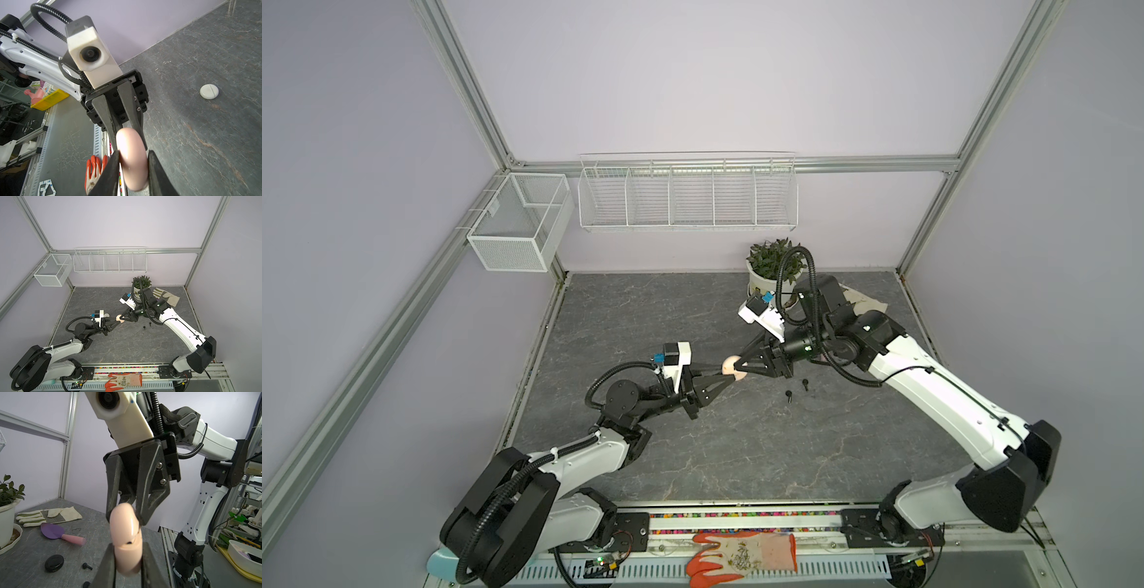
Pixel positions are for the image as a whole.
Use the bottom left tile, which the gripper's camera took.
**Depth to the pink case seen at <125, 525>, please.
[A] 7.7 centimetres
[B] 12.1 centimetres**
A

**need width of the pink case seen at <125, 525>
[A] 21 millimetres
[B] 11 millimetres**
A

